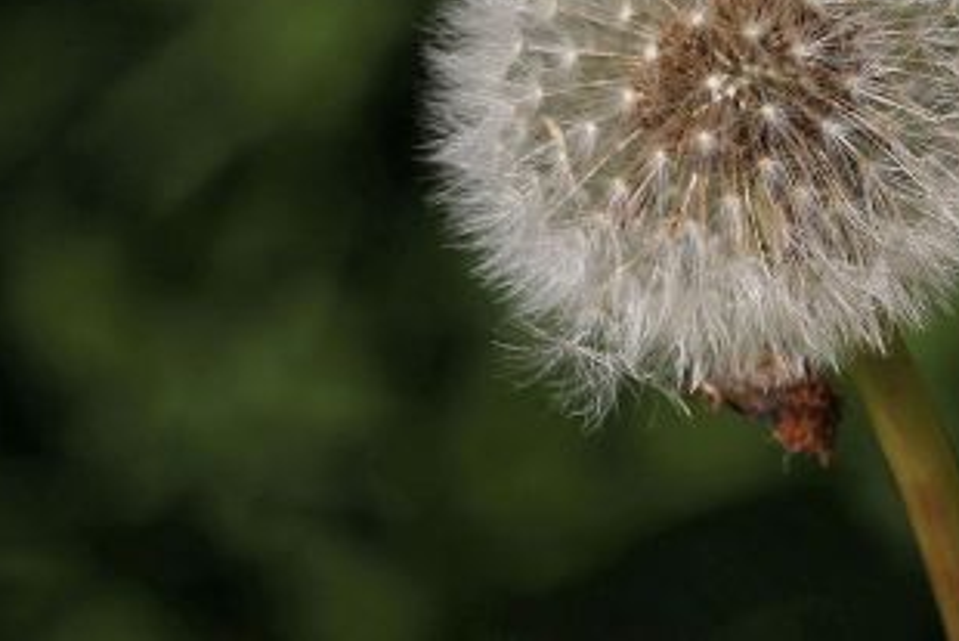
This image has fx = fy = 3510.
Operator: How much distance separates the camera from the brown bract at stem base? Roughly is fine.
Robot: Roughly 9 in
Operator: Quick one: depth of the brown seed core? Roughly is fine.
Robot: Roughly 9 in
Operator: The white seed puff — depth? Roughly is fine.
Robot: Roughly 9 in
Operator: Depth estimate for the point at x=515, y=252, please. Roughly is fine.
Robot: Roughly 9 in
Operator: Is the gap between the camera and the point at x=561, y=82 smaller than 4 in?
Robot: No
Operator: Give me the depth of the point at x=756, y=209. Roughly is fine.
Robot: Roughly 9 in
